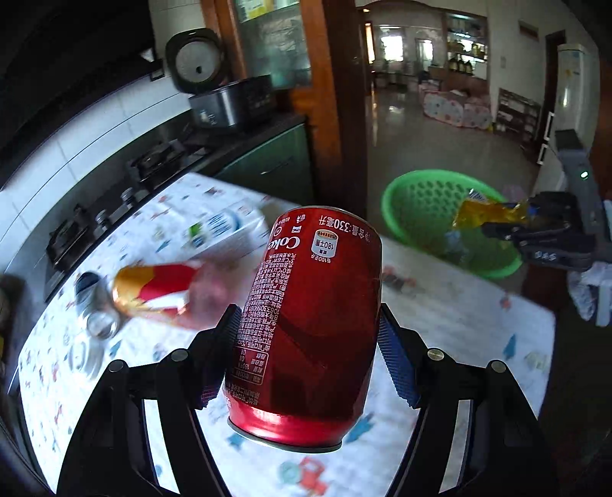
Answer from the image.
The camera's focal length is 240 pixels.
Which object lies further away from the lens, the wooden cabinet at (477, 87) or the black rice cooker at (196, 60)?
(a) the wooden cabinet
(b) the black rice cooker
a
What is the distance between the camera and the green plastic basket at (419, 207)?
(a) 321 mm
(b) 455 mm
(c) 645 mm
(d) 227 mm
b
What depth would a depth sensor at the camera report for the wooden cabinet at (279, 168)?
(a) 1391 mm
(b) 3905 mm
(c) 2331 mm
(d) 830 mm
d
